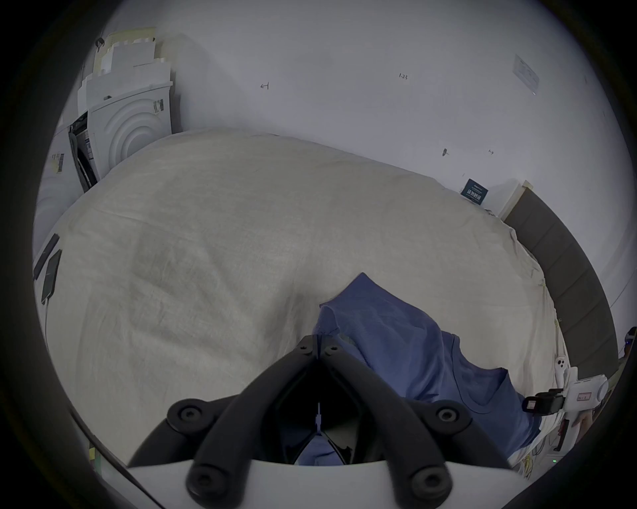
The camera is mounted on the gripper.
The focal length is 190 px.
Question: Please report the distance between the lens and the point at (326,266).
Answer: In camera coordinates, the point at (326,266) has a depth of 299 mm.

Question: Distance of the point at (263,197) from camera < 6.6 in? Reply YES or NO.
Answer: NO.

